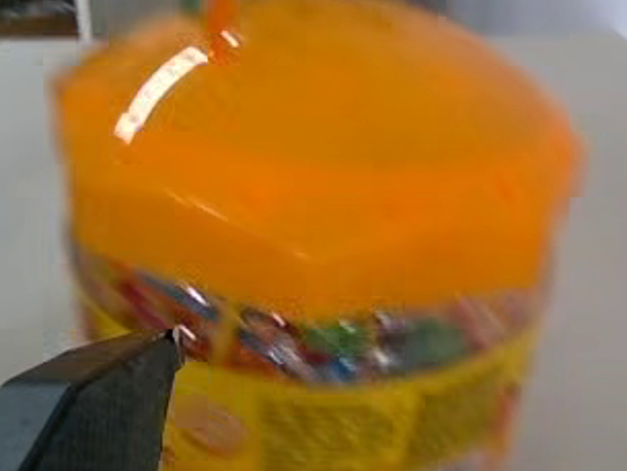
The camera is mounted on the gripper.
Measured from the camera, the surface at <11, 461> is 6.7cm away.
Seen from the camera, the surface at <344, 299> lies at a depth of 16.8cm.
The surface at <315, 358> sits 17.6cm from the camera.
